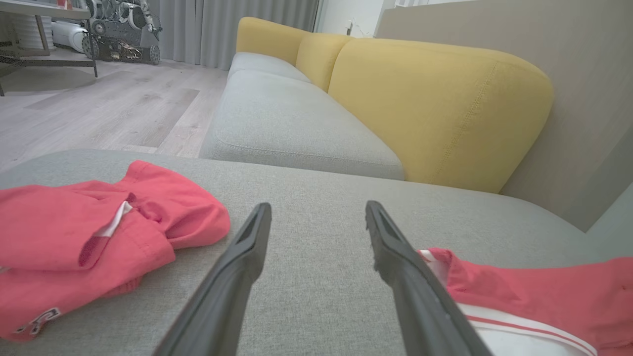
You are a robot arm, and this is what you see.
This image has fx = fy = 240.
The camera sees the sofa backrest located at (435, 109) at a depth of 0.674 m.
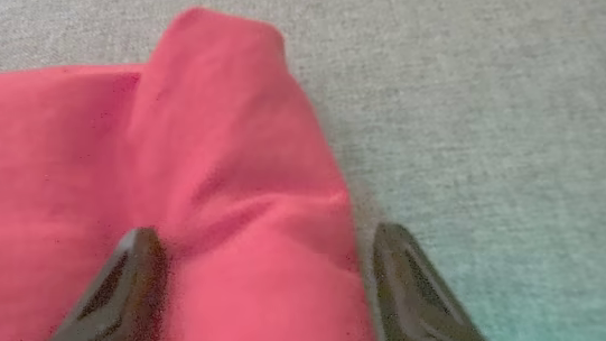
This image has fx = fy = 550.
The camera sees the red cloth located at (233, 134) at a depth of 0.100 m.
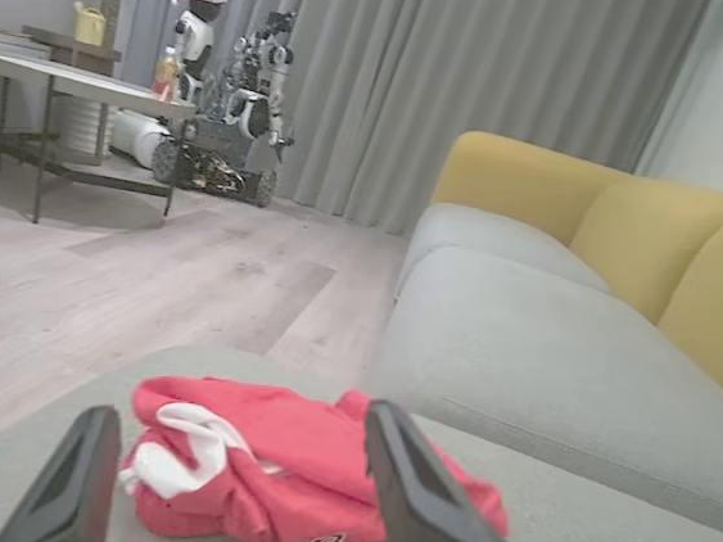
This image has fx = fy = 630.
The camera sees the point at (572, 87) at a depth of 3.717 m.
